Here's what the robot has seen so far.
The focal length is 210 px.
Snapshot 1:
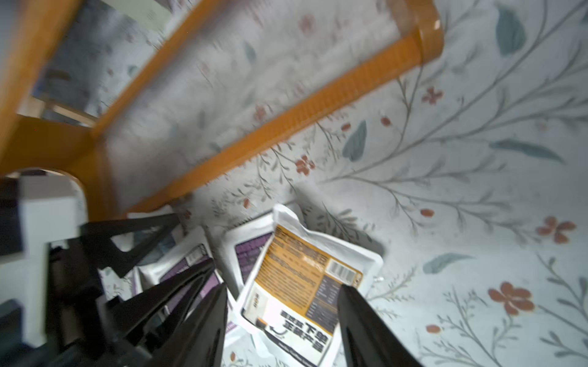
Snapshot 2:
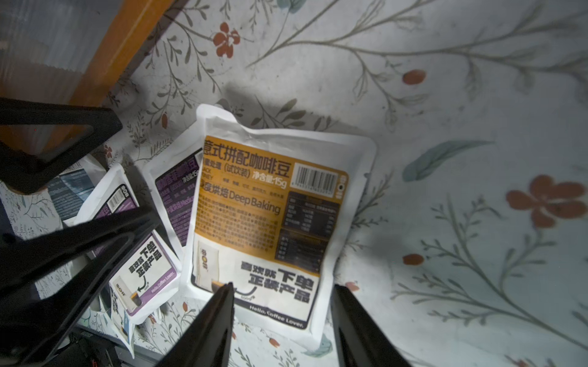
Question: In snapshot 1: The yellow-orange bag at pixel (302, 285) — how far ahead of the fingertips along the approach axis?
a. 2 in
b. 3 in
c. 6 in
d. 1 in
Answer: a

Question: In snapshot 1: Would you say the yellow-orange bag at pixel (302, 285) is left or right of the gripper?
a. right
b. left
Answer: a

